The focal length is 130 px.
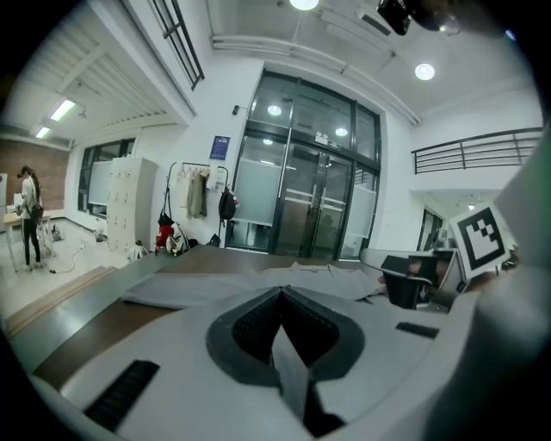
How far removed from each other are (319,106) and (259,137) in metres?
1.79

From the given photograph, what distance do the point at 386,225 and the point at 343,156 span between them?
2.02 m

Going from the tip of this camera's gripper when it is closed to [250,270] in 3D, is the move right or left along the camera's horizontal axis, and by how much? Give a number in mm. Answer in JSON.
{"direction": "left", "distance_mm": 113}

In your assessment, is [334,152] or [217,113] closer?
[217,113]

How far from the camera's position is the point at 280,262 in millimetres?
623

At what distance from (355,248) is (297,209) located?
1.94 metres

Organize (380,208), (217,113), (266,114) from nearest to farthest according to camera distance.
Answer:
1. (217,113)
2. (266,114)
3. (380,208)

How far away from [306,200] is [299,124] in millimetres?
1732

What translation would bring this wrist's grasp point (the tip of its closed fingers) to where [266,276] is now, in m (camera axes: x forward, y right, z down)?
(0.340, -0.049, 0.141)

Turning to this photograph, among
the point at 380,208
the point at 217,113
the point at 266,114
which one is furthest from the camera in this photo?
the point at 380,208

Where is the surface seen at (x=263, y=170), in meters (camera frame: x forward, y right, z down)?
(2.509, -0.278, -1.037)

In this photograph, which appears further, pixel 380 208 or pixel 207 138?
pixel 380 208

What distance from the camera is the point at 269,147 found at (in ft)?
8.07

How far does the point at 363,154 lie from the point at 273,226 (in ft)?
9.80

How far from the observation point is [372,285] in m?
0.45

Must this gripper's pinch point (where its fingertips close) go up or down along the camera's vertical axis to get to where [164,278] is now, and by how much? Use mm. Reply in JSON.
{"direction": "down", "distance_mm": 106}

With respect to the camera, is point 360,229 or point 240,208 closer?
point 240,208

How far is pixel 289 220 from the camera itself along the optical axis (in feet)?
8.82

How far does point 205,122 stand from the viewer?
1884mm

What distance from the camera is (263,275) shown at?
1.491 ft

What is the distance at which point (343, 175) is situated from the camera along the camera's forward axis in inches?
107.12

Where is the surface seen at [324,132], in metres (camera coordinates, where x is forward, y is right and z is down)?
(2.585, 1.081, -2.105)

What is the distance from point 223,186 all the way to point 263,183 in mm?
789

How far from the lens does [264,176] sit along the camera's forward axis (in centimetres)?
252.5

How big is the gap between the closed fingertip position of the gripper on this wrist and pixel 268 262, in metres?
0.51

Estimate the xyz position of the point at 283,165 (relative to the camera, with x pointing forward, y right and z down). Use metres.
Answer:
(2.461, 0.119, -1.126)

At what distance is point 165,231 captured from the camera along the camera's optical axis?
1.66 metres
